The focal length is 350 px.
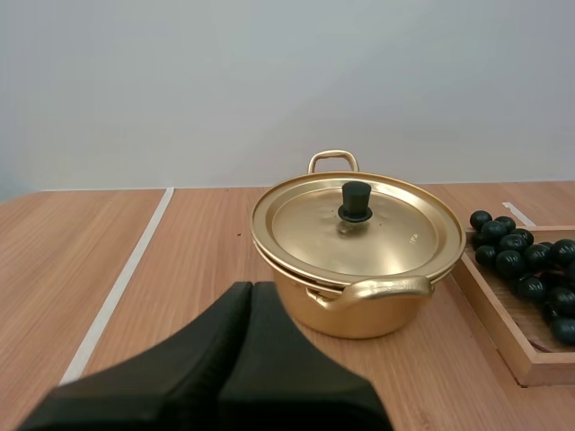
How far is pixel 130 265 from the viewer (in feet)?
1.148

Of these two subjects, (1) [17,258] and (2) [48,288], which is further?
(1) [17,258]

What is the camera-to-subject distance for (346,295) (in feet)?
0.704

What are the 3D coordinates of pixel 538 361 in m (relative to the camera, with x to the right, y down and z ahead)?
(0.163, 0.098, 0.230)

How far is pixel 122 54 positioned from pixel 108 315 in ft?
0.955

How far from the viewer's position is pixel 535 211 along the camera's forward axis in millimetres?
438

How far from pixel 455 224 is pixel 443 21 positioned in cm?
25.9

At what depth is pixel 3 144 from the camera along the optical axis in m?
0.447

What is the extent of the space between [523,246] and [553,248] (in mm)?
25

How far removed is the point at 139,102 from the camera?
0.427 m

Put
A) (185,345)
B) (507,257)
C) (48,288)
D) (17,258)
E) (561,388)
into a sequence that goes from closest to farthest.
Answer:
(185,345)
(561,388)
(507,257)
(48,288)
(17,258)

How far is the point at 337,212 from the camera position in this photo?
0.953 feet

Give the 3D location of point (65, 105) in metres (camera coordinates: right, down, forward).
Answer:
(-0.281, -0.134, 0.424)

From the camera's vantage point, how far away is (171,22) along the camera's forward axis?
382 mm

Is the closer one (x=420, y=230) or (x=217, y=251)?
(x=420, y=230)

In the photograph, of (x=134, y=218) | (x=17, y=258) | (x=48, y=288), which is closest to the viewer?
(x=48, y=288)

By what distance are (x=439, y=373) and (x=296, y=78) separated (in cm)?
34.3

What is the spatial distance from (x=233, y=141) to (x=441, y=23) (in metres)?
0.285

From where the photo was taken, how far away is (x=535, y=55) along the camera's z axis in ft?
1.373

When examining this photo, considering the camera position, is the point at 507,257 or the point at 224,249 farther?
the point at 224,249

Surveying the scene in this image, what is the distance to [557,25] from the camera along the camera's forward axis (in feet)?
1.319

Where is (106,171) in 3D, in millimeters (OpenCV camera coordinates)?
(-257, -60, 475)

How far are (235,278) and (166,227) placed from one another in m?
0.128
